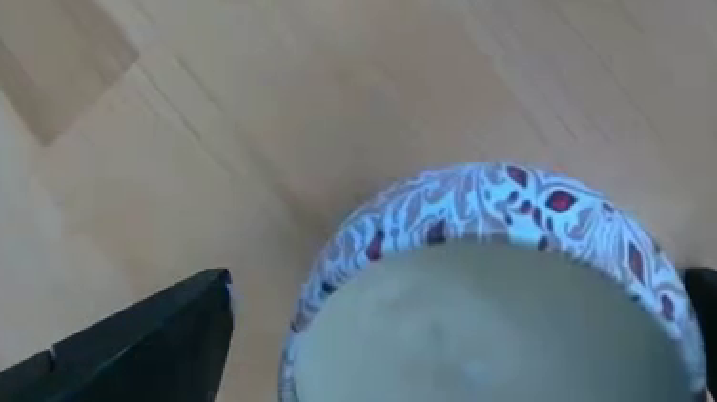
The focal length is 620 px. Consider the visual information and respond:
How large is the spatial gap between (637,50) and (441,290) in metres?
0.048

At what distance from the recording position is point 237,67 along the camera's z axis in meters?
0.110

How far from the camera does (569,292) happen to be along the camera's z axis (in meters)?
0.089

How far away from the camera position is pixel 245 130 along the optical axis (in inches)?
4.50

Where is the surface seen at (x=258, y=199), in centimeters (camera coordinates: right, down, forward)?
(-1.9, 0.0, 11.9)

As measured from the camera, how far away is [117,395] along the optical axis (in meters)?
0.074

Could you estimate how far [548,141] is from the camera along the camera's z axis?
0.329ft

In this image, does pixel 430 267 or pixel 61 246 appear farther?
pixel 61 246

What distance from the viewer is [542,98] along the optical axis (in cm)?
9.8

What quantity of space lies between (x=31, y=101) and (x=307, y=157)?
57 millimetres

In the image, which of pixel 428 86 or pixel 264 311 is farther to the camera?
pixel 264 311

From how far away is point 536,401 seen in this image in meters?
0.097

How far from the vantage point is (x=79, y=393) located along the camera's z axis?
0.221ft

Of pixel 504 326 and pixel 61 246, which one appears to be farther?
pixel 61 246

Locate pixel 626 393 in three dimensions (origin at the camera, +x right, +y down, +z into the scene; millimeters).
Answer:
(40, 29, 90)

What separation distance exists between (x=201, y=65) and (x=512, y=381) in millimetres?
76

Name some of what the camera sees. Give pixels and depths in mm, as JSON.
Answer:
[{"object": "cup", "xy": [496, 376], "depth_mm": 98}]
